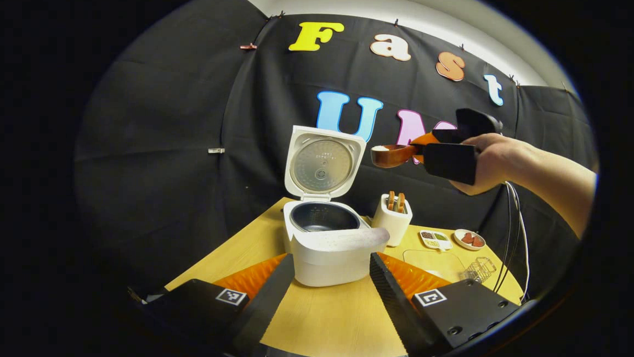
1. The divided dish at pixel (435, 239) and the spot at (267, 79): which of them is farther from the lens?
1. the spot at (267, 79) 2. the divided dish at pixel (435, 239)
1. the spot at (267, 79)
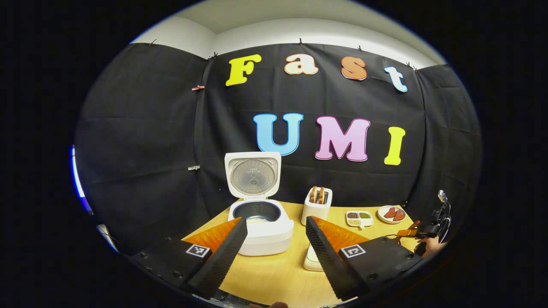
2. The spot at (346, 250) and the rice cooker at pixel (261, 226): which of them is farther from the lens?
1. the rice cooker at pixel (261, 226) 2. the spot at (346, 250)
1. the rice cooker at pixel (261, 226)
